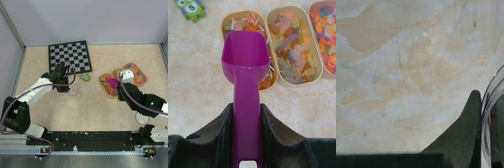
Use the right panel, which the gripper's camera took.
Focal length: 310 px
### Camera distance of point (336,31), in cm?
20.5 cm.

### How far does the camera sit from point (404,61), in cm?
Roughly 21.5 cm from the viewpoint.

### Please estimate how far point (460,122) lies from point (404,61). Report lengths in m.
Close to 0.115 m.

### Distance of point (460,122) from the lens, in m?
Its depth is about 0.106 m.

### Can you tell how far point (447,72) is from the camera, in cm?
It's 21.9 cm away.

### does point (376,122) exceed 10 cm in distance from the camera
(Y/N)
Y.

